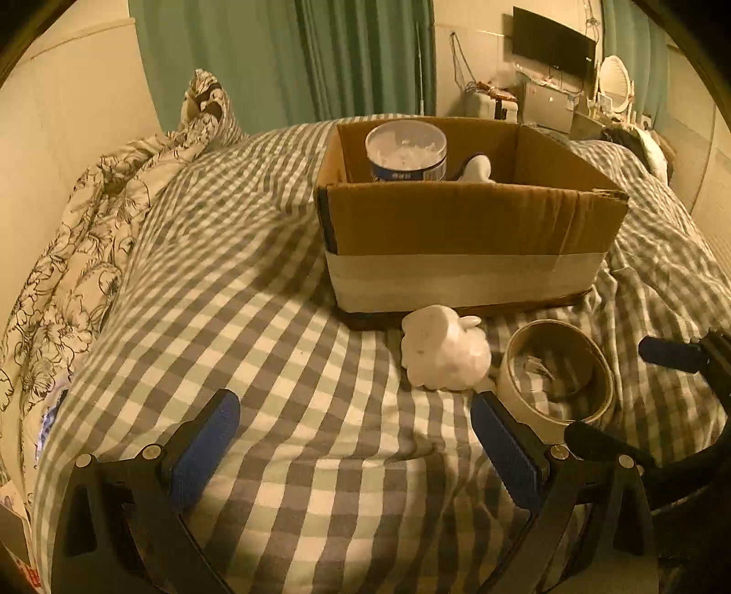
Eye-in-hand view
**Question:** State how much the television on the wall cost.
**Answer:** Can't tell from the photo.

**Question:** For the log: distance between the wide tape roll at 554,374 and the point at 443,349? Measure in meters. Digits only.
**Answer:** 0.10

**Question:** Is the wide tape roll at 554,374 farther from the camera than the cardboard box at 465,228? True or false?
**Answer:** True

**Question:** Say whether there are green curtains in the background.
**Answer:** Yes, there are.

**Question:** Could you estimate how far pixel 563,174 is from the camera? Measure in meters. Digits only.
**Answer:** 0.18

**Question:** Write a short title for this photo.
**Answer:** Open Box on a Checked Bed

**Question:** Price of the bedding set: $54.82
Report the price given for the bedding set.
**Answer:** The bedding set's price is given as $54.82.

